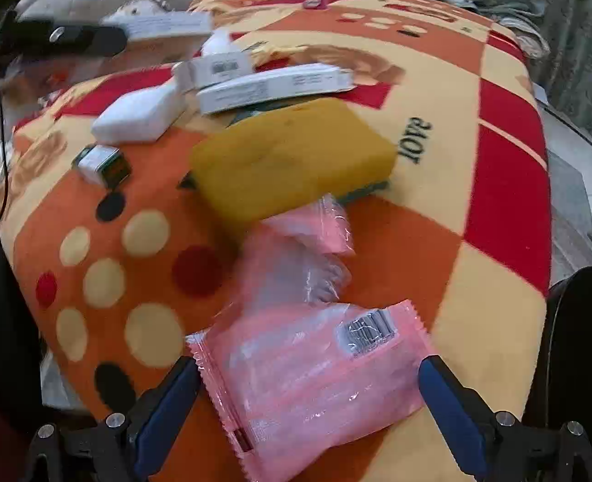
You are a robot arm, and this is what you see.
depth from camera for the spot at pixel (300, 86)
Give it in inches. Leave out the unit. 8.3
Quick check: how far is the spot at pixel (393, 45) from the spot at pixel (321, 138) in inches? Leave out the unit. 11.4
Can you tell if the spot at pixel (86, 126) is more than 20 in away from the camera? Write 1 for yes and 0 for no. 0
